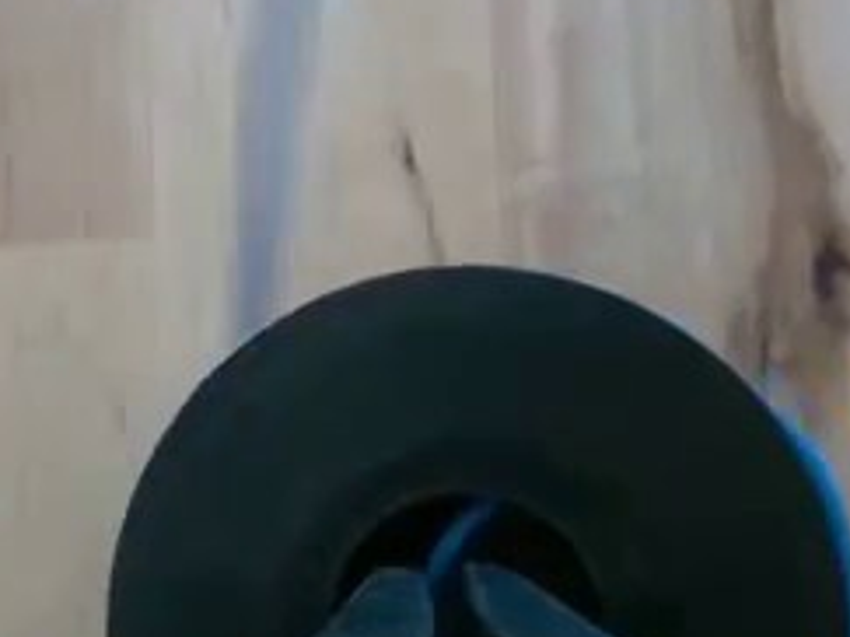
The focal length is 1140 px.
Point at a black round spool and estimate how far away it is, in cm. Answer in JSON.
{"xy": [459, 383], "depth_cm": 11.7}
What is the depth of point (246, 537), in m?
0.117
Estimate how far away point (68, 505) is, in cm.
13.0
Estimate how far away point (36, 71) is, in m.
0.132
